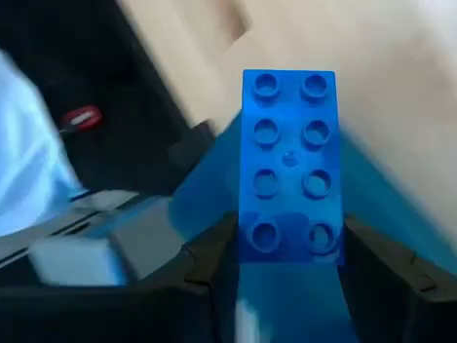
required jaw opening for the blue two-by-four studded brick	3 centimetres.
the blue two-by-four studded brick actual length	6 centimetres.
